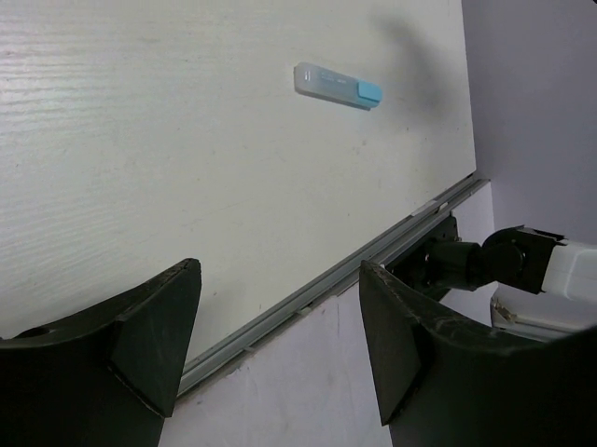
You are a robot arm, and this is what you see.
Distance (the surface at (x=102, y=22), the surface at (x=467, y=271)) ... 17.1 inches
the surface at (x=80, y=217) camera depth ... 7.9 inches
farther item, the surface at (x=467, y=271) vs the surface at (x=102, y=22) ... the surface at (x=467, y=271)
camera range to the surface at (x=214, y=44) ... 10.1 inches
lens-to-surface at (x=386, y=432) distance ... 4.1 inches
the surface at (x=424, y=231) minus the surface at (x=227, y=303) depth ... 8.4 inches
